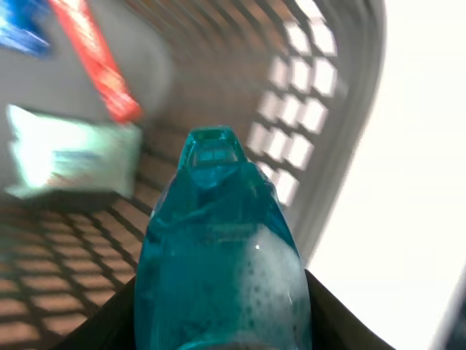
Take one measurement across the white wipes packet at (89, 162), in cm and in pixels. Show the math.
Physical size: about 13.3 cm
Opposite edges: (10, 150), (135, 170)
Size in pixels = sqrt((135 - 10)^2 + (170 - 150)^2) = 127 px
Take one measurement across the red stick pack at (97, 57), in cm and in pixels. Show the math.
Physical size: about 3.3 cm
Opposite edges: (83, 64), (110, 51)
Size in pixels = sqrt((110 - 83)^2 + (64 - 51)^2) = 30 px
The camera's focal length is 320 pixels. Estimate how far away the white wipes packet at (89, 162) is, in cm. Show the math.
Depth = focal length * physical size / size in pixels = 320 * 13.3 / 127 = 33.5 cm
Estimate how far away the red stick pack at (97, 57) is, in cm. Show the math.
Depth = focal length * physical size / size in pixels = 320 * 3.3 / 30 = 35.2 cm
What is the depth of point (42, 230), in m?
0.289
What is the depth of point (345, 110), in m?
0.267
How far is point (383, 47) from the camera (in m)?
0.253
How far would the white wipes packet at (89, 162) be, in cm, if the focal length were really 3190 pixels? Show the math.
Depth = focal length * physical size / size in pixels = 3190 * 13.3 / 127 = 334.1 cm
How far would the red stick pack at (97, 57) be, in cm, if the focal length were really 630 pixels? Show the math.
Depth = focal length * physical size / size in pixels = 630 * 3.3 / 30 = 69.3 cm
